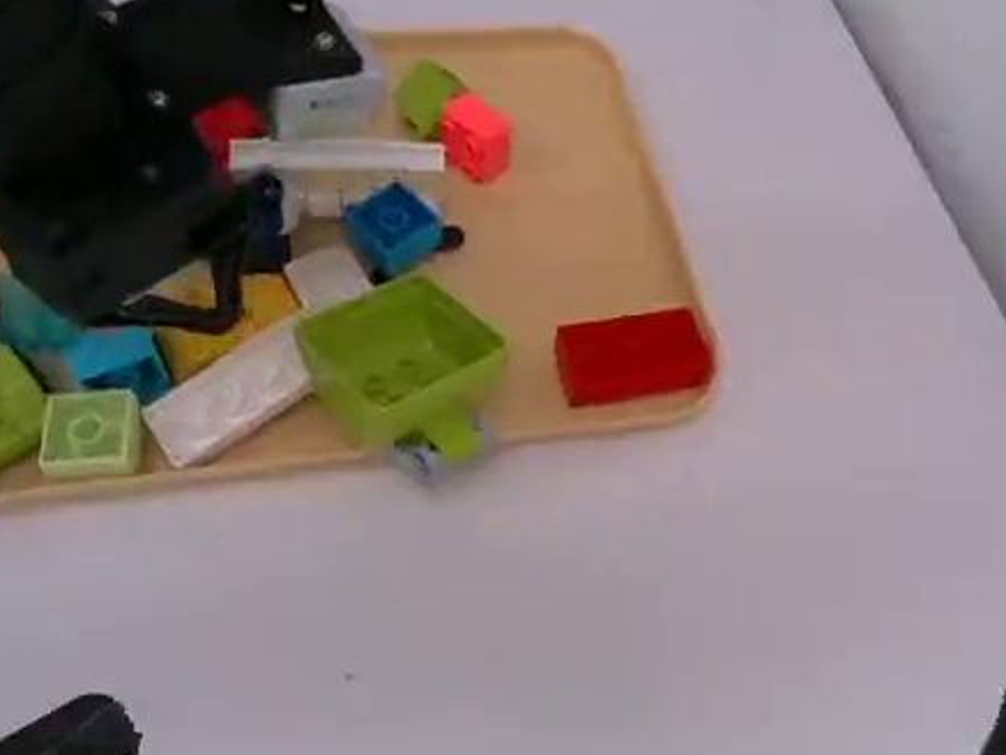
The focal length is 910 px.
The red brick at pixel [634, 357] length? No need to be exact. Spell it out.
three inches
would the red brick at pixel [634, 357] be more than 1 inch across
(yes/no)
yes
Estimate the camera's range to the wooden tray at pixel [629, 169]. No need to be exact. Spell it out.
nineteen inches
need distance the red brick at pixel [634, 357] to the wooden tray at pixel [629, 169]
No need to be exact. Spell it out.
six inches
